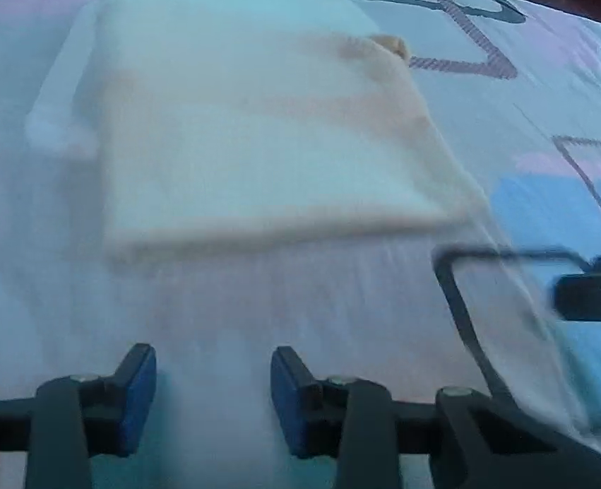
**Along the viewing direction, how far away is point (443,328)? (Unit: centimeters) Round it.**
20 centimetres

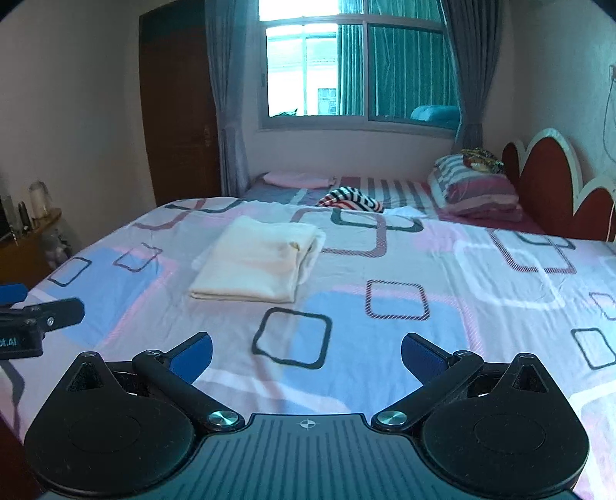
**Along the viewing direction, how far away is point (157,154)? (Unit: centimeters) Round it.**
229 centimetres

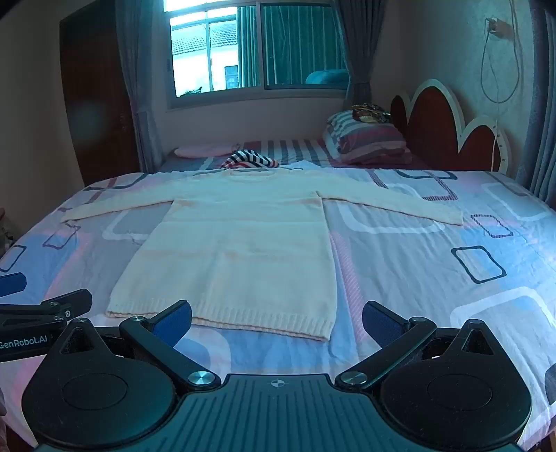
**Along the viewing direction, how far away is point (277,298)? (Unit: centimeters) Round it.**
37 centimetres

